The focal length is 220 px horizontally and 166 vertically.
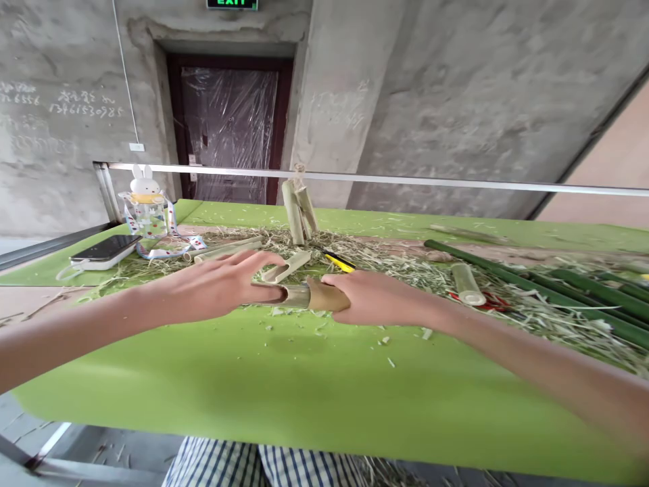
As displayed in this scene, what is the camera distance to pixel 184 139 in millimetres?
1652

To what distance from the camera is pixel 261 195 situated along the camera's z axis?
6.945 feet

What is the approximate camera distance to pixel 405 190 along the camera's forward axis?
277.0cm

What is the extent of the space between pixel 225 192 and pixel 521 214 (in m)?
4.01

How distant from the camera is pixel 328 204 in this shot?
1902 mm

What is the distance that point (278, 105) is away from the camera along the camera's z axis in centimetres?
173.6

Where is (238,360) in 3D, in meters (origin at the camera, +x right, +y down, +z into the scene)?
(-0.100, 0.184, 0.236)

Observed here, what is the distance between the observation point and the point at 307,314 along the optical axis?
1.139ft

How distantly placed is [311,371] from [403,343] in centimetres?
14.1

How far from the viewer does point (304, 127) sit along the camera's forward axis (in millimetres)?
1589

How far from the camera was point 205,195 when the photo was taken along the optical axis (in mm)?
2012

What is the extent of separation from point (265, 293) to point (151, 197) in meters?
0.53

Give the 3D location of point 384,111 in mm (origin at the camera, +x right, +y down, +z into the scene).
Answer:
(488, -1549, 2129)

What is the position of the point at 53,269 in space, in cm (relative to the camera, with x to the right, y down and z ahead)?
(-53.6, 7.1, 29.6)

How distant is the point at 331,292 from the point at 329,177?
56.6cm

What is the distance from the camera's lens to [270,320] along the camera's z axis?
0.31 meters
